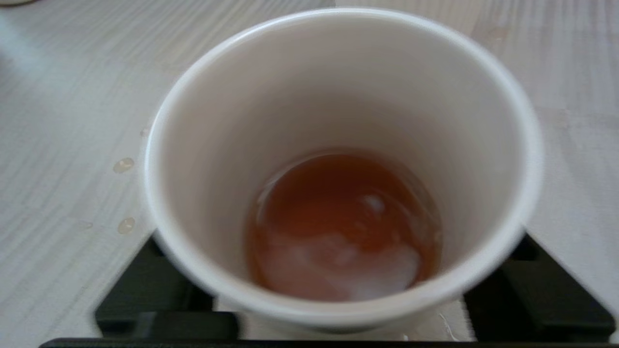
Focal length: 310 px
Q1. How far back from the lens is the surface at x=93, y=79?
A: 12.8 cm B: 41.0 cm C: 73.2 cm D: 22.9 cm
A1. D

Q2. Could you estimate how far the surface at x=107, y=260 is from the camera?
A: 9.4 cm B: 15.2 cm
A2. B

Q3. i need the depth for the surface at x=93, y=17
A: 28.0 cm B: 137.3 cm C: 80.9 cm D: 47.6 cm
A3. A

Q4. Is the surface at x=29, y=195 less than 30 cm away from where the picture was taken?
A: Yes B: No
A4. A

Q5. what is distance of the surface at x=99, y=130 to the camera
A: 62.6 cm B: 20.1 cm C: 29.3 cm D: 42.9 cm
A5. B

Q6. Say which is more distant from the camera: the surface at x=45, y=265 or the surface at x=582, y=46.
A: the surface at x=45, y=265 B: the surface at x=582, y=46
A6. B

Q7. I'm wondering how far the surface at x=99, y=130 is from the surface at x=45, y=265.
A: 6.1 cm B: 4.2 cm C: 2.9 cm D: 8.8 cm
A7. D

